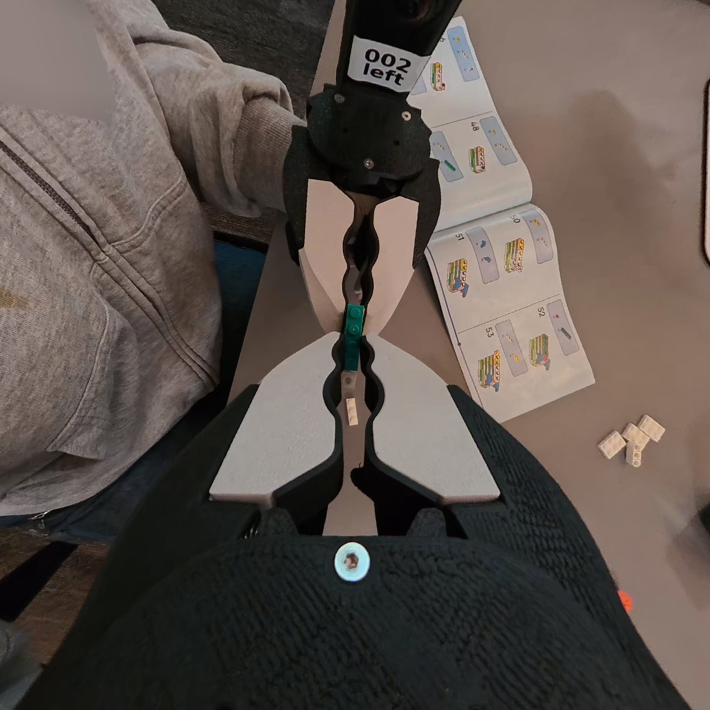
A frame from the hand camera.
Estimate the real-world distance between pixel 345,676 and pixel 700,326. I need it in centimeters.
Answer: ~46.2 centimeters.
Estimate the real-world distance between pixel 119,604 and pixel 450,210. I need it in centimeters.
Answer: ~32.1 centimeters.
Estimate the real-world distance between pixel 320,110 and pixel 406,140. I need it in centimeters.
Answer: ~5.2 centimeters.
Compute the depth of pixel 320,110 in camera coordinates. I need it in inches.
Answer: ~6.6 inches.
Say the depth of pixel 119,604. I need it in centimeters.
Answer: ~4.8 centimeters.
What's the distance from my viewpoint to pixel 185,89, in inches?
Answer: ~8.7 inches.
